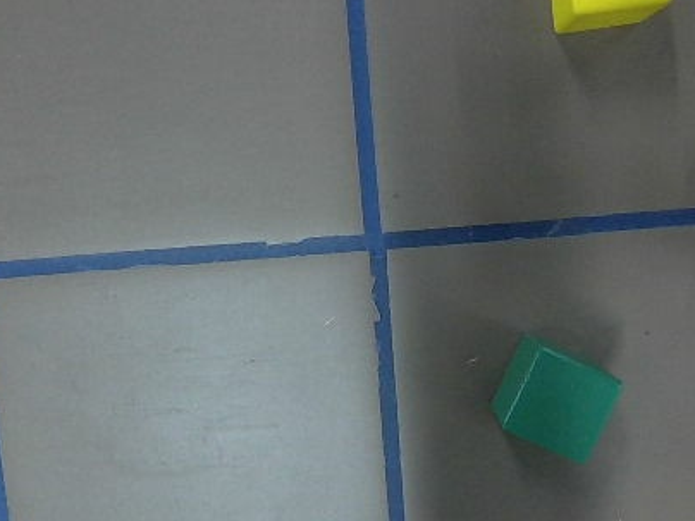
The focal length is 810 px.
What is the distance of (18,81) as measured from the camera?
0.460 m

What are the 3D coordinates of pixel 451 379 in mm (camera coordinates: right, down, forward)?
(61, 70, 469)

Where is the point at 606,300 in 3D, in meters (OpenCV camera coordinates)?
(0.149, 0.023, 0.459)

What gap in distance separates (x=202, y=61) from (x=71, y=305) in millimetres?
160

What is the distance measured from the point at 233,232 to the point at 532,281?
0.571ft

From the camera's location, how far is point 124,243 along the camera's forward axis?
47.0 cm

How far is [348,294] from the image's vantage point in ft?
1.532

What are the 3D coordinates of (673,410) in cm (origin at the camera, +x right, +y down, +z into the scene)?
(19.2, 8.8, 46.5)

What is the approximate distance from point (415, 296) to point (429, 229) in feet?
0.130

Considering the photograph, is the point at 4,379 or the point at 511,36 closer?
the point at 511,36

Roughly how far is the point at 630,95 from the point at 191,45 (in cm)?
24.3

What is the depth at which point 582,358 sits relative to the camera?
46.4 centimetres

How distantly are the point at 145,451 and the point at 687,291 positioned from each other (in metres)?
0.333

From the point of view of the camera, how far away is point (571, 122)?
0.447 m

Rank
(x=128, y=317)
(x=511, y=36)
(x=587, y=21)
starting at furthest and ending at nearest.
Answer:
(x=128, y=317)
(x=511, y=36)
(x=587, y=21)

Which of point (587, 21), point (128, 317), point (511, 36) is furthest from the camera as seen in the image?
point (128, 317)

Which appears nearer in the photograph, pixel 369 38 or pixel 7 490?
pixel 369 38

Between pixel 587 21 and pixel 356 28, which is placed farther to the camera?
pixel 356 28

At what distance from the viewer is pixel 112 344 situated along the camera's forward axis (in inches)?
18.82

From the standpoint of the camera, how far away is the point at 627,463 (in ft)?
1.543

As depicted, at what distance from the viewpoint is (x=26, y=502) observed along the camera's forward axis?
493 mm

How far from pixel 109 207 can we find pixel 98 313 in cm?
6.3

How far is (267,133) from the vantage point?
457 mm
